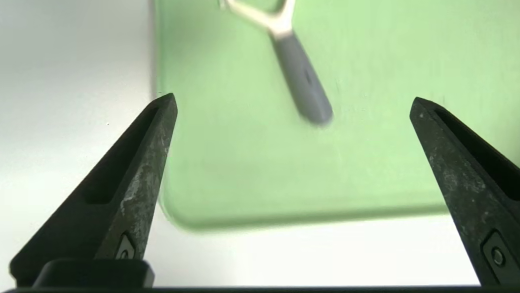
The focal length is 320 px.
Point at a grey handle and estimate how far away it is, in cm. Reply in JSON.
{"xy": [305, 85], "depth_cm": 27.6}
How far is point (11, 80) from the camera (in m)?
0.255
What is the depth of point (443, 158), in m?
0.101
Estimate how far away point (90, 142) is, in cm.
26.9
